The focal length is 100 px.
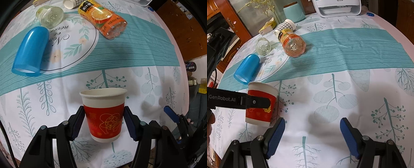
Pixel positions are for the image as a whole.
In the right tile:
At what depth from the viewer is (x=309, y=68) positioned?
23.0 centimetres

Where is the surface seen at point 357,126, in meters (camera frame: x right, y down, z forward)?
(0.077, 0.068, 0.129)

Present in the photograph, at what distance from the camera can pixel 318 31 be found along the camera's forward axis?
1.097ft

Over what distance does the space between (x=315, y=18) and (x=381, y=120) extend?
561 millimetres

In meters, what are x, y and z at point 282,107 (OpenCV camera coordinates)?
(-0.061, 0.048, 0.190)

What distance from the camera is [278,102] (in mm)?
198

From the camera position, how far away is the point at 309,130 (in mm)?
149

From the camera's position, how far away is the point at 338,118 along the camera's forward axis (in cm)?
14.6

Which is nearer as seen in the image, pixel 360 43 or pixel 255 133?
pixel 255 133

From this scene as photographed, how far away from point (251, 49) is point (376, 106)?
640mm

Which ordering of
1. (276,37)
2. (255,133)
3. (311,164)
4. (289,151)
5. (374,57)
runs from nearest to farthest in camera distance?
(311,164)
(289,151)
(255,133)
(374,57)
(276,37)

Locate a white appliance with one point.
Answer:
(336, 1)

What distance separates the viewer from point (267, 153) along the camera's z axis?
56 mm

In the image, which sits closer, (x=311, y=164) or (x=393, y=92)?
(x=311, y=164)

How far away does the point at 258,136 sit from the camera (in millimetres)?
71

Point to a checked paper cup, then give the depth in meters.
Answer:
(287, 25), 0.352 meters

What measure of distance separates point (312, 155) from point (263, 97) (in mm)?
132

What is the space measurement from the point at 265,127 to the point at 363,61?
27.3 centimetres

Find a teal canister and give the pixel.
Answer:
[293, 12]

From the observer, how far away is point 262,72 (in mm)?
282
